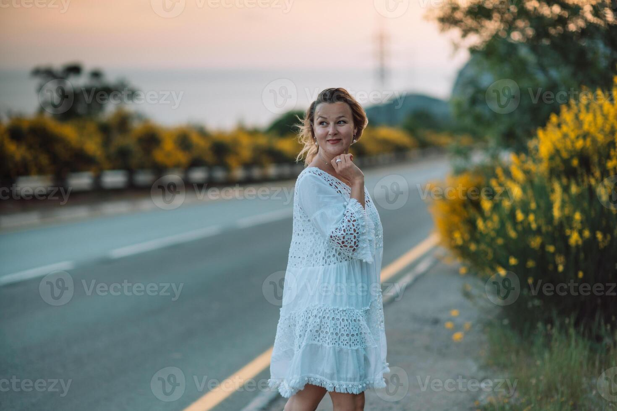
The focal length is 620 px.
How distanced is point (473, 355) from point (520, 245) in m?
0.99

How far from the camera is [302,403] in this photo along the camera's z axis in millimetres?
2947

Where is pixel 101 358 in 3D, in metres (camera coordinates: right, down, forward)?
(-1.84, 1.36, 5.51)

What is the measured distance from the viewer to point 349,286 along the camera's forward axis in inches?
113

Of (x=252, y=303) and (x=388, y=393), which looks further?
(x=252, y=303)

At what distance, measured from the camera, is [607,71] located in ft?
26.6

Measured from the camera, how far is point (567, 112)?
6461 millimetres

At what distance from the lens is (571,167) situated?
215 inches

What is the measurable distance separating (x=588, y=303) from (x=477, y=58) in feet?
19.3

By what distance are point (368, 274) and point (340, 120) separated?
2.46ft

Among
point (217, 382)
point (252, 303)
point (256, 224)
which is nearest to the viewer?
point (217, 382)

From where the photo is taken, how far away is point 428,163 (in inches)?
2066

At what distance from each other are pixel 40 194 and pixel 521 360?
1622cm

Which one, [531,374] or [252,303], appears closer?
[531,374]

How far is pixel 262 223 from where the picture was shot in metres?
14.5

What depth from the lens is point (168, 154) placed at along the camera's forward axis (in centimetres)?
2484

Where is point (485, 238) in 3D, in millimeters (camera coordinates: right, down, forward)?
(1576, 293, 5520)

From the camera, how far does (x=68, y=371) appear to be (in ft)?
17.0

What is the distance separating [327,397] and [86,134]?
62.9 ft

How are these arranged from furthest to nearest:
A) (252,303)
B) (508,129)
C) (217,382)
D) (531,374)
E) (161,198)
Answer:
1. (161,198)
2. (508,129)
3. (252,303)
4. (217,382)
5. (531,374)

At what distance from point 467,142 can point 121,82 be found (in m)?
36.8

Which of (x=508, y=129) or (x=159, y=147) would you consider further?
(x=159, y=147)

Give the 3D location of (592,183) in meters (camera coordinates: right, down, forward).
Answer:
(2.38, -0.18, 5.19)
